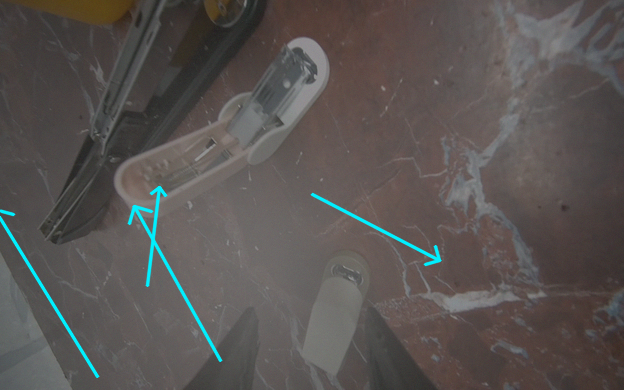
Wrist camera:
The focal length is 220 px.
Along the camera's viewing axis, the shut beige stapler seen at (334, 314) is 0.103 m out.
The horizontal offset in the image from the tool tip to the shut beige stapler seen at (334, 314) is 0.012 m right.
